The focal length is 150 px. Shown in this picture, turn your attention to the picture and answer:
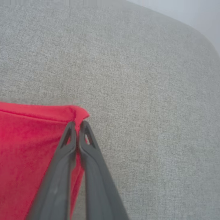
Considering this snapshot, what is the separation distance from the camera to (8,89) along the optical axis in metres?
0.120

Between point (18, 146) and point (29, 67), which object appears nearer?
point (18, 146)

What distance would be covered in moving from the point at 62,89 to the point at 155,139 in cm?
11.1

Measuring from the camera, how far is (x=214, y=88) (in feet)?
0.848

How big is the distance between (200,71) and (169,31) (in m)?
0.084

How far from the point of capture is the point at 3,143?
104 millimetres

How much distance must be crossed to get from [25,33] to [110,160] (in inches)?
6.15

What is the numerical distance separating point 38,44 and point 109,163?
13.9 cm

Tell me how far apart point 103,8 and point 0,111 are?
20.0 cm

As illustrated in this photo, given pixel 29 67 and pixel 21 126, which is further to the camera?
pixel 29 67

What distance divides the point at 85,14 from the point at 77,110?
0.139 m

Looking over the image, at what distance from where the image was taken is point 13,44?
137 millimetres

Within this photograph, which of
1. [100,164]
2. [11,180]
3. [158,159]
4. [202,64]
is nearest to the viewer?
[100,164]

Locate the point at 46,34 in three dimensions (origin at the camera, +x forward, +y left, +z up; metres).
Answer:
(0.159, 0.069, 0.083)

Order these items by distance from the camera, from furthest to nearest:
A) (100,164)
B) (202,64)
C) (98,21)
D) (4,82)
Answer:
(202,64), (98,21), (4,82), (100,164)

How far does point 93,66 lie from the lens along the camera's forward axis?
168mm

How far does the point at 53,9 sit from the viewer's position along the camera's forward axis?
0.180 meters

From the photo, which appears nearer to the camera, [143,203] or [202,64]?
[143,203]

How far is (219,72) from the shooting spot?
0.964 feet

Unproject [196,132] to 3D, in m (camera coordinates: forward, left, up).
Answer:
(0.198, -0.103, -0.028)

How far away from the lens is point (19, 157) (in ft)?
0.347

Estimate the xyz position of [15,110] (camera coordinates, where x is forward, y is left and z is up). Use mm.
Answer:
(116, 81, 1)

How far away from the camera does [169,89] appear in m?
0.207
